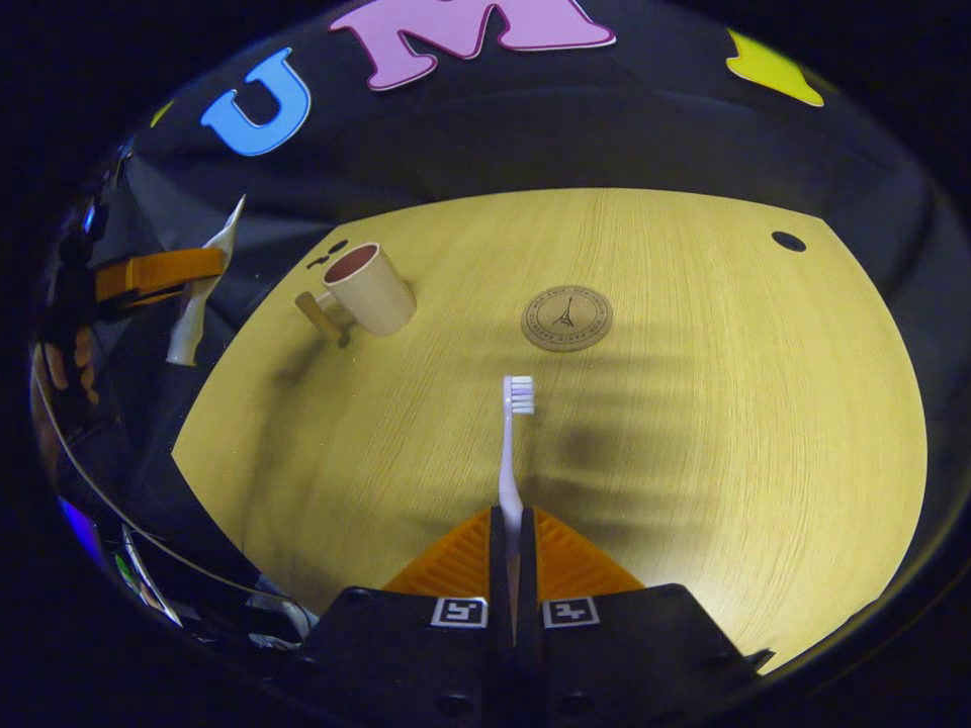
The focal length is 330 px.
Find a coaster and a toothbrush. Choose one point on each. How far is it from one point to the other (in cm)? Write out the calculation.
Coaster: at (566, 317), depth ≈ 32.1 cm
Toothbrush: at (508, 483), depth ≈ 14.9 cm
Offset in the image plane ≈ 14.0 cm
Depth offset = 32.1 - 14.9 = 17.2 cm
Total distance = √(offset in the image plane² + depth offset²) = √(14.0² + 17.2²) = 22.2 cm
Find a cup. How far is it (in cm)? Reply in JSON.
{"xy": [368, 288], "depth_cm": 32.7}
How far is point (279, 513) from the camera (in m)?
0.273
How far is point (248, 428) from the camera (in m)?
0.368
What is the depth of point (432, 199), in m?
0.584
